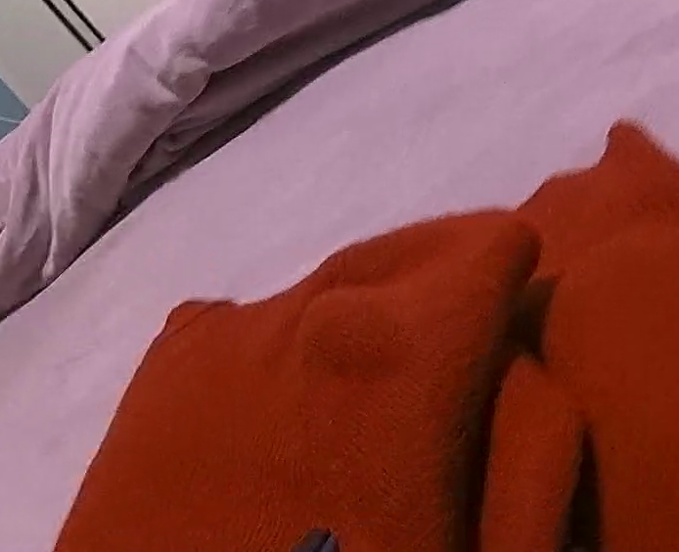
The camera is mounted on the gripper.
**Looking at this photo, is the garment at x=509, y=419 farther from the camera than the point at x=99, y=403? (Y/N)**
N.

**I want to know how far the point at x=433, y=397 is from the camera. Roughly is fine. Don't use digits.**
One hundred forty-five millimetres.

**depth check: the point at x=647, y=382 vs the point at x=415, y=214, which is farther**
The point at x=415, y=214.

**What is the distance between the camera and the point at x=390, y=369? Roughly is fine. Don't use digits.**
One hundred fifty-six millimetres.

